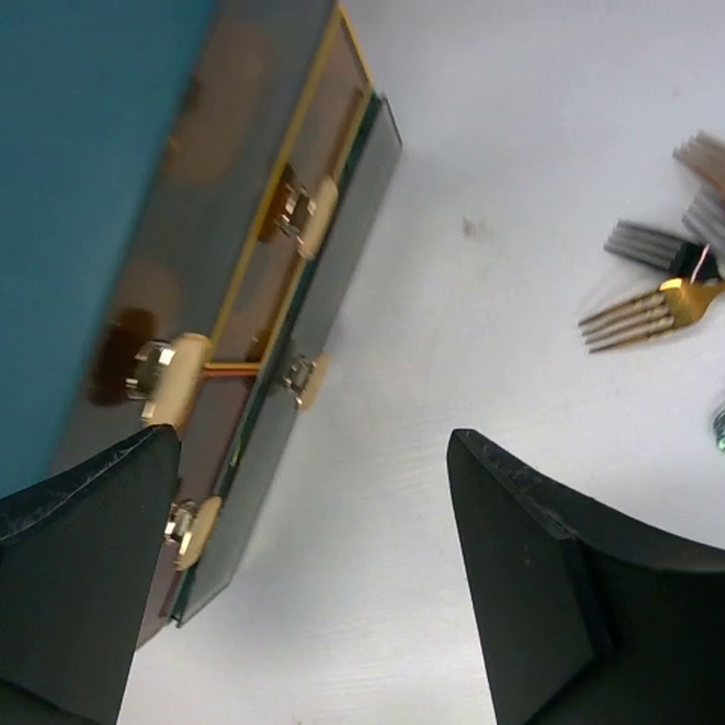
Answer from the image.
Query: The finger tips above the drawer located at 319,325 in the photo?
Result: No.
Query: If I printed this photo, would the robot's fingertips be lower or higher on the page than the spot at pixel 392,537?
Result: The robot's fingertips are higher in the photo.
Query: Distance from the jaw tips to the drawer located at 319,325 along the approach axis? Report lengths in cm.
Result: 17.6 cm or so.
